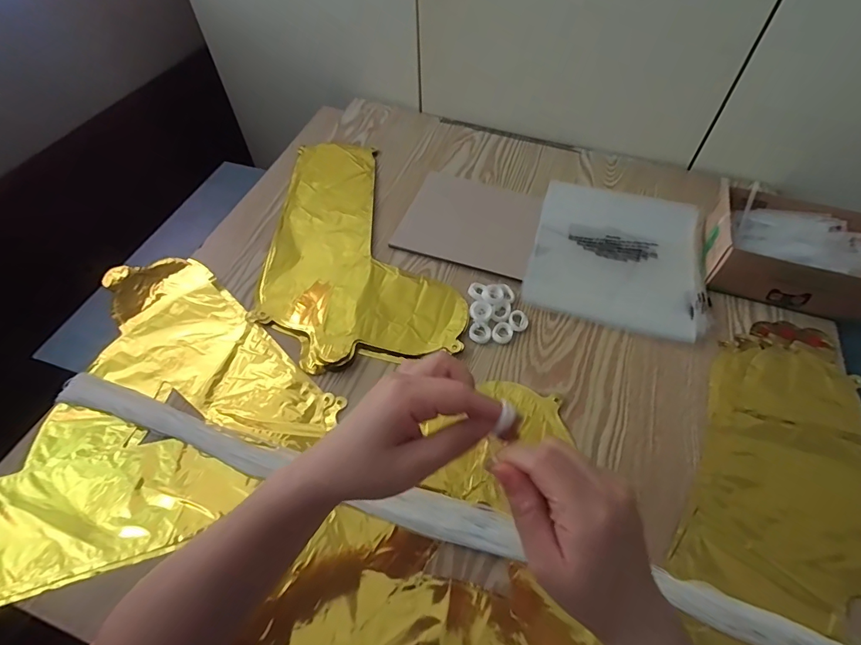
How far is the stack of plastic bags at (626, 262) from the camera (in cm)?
57.6
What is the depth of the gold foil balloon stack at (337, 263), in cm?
59.8
